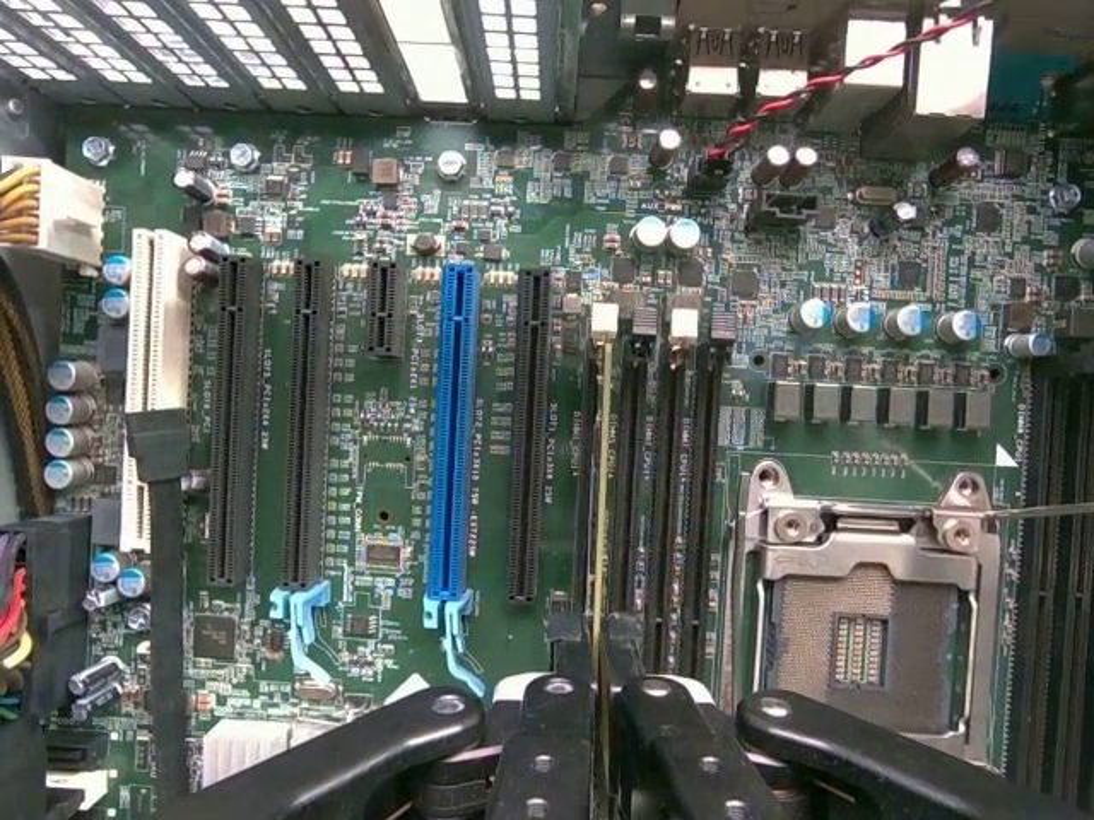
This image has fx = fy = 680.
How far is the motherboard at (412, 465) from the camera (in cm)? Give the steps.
Real span ≈ 26.7 cm
Opposite edges: (67, 465), (1021, 465)
Span in pixels = 1021 − 67 = 954 px
Depth = focal length × real span / span in pixels = 680 × 26.7 / 954 = 19.0 cm
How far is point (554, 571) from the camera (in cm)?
19.0
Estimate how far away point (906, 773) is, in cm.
8.2
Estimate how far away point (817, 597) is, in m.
0.186
